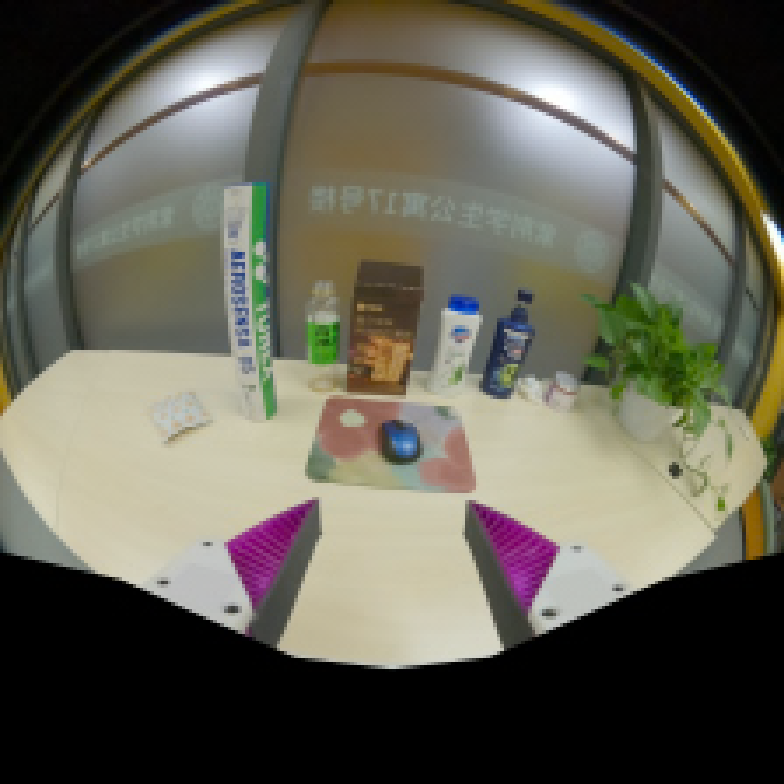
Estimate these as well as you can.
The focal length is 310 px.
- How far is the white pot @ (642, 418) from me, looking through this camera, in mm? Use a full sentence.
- From the lens, the white pot @ (642, 418) is about 542 mm away.
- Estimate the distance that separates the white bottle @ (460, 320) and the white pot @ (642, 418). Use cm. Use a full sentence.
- The vector from the white bottle @ (460, 320) to the white pot @ (642, 418) has a length of 51.0 cm.
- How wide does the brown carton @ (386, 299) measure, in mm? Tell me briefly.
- Width-wise, the brown carton @ (386, 299) comes in at 110 mm.
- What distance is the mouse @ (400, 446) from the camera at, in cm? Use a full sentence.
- Relative to the camera, the mouse @ (400, 446) sits at a depth of 45.3 cm.
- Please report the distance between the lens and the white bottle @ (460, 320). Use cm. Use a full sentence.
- From where the picture was taken, the white bottle @ (460, 320) is about 53.6 cm away.
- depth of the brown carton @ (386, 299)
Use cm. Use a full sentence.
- The brown carton @ (386, 299) has a depth from the camera of 49.6 cm.
